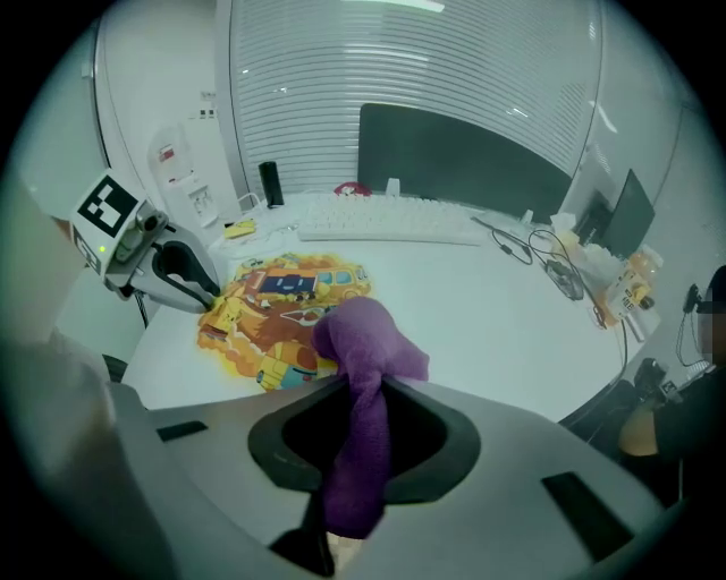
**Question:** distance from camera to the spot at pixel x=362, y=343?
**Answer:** Its depth is about 0.113 meters.

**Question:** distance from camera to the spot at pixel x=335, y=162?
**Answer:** Its depth is about 0.454 meters.

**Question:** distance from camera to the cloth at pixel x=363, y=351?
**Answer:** Its depth is about 0.109 meters.

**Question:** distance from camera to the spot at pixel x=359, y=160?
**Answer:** Its depth is about 0.418 meters.

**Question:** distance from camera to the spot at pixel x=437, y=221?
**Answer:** Its depth is about 0.322 meters.

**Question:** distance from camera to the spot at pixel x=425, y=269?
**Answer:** Its depth is about 0.259 meters.

